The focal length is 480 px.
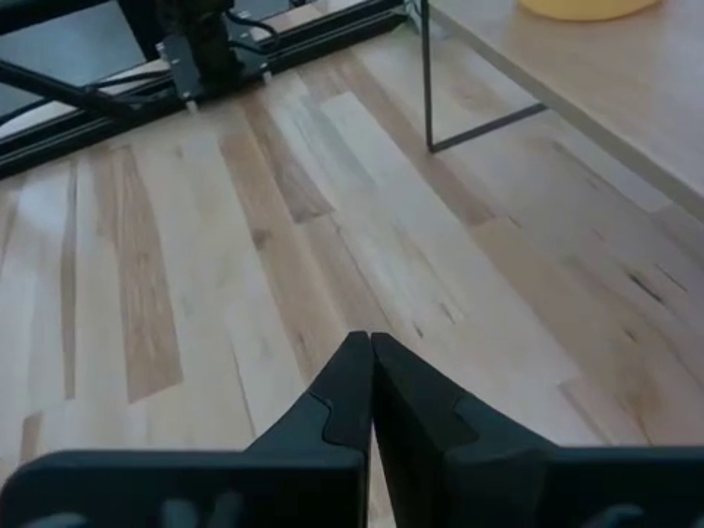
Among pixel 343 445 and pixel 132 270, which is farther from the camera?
pixel 132 270

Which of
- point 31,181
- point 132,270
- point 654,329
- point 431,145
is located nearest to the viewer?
point 654,329

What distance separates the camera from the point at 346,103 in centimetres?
57.2

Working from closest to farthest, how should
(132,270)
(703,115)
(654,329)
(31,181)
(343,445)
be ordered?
1. (343,445)
2. (703,115)
3. (654,329)
4. (132,270)
5. (31,181)

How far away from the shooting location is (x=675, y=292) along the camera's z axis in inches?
13.88

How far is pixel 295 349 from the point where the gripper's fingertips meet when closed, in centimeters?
26.8

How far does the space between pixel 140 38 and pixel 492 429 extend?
114.3 centimetres

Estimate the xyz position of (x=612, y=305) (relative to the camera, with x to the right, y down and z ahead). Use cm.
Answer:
(18.7, 3.0, 35.3)

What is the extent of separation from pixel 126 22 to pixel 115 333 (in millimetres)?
890

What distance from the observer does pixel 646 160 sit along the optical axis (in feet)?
0.78

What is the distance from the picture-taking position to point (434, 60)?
60.0cm

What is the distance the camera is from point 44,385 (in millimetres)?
382

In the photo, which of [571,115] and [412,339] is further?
[412,339]

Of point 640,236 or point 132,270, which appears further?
point 132,270

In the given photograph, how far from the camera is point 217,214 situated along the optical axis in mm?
484

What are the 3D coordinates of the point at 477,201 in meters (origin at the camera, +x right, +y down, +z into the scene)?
(0.112, -0.056, 0.438)

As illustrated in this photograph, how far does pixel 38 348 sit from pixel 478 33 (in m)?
0.44

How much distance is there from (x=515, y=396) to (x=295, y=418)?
28.9 centimetres

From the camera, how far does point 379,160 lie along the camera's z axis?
1.624ft

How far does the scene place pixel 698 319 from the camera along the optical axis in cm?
33.8

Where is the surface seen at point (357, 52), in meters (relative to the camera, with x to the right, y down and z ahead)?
(0.006, -0.287, 0.647)

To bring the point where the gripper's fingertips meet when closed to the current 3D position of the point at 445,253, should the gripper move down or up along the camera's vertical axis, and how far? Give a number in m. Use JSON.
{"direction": "up", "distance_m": 0.028}

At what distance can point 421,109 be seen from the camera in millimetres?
540

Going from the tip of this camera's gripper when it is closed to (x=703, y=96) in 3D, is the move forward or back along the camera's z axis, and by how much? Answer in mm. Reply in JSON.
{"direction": "forward", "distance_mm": 149}

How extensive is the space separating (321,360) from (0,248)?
0.41 m

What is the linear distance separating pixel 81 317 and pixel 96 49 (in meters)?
0.82

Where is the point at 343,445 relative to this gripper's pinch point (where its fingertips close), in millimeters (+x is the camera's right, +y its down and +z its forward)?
(-5, 3, -50)
